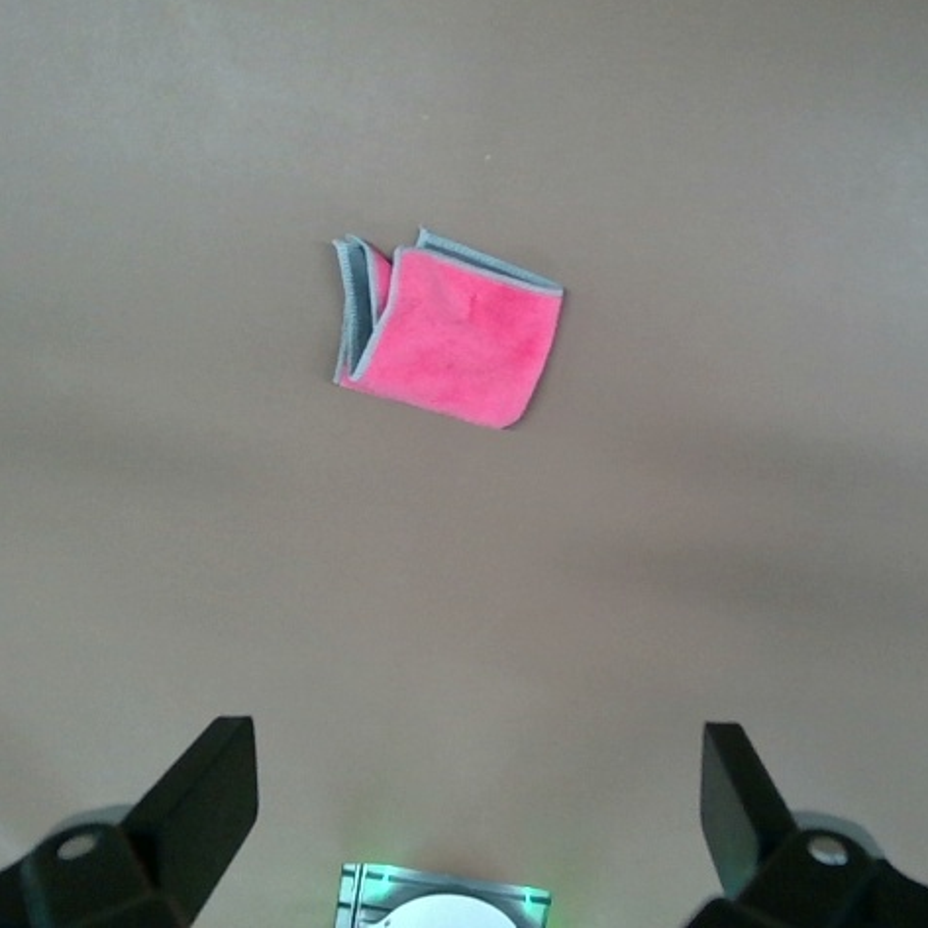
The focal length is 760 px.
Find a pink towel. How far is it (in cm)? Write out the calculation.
Position in the image: (450, 328)
Opposite edges: (345, 297), (545, 353)
Size in the image = sqrt((545 - 345)**2 + (353 - 297)**2) = 208 px
Physical size ~ 14.7 cm
Distance = focal length * physical size / size in the image = 760 * 14.7 / 208 = 53.7 cm
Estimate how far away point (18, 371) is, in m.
0.561
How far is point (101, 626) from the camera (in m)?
0.620
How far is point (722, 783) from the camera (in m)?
0.130
